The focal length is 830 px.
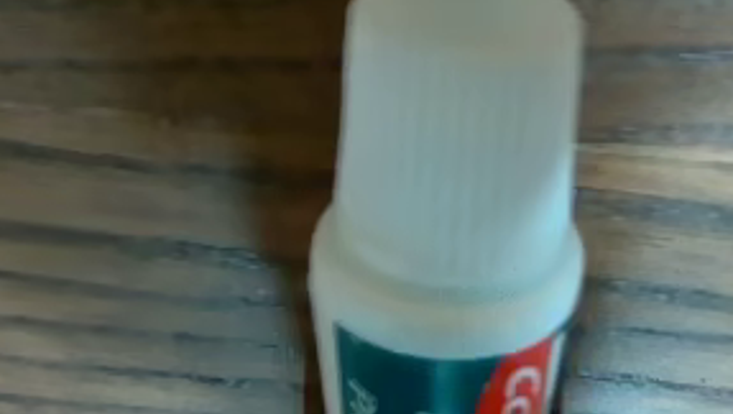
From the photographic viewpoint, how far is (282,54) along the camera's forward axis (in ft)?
0.243

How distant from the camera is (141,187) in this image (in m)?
0.083

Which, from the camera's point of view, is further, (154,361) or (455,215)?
(154,361)

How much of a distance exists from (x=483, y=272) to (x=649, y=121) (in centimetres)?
2.2

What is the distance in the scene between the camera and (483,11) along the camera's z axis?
64 millimetres

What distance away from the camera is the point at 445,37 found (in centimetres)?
6.2

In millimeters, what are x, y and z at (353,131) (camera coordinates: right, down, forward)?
(-1, -6, 67)

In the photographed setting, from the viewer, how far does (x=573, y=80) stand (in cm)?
6.8

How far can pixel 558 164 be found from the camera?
67mm

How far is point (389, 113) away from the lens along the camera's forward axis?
0.064 meters

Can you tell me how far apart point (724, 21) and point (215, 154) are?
0.156ft

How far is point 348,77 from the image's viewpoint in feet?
0.220

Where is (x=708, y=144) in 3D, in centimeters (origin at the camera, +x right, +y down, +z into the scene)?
(3.2, -0.6, 7.4)

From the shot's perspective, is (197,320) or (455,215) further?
(197,320)

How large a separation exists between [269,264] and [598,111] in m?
0.036

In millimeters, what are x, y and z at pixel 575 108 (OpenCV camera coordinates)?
(19, -9, 73)

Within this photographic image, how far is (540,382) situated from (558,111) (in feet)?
0.077

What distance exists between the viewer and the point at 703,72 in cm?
7.0

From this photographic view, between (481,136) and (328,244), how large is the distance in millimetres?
16
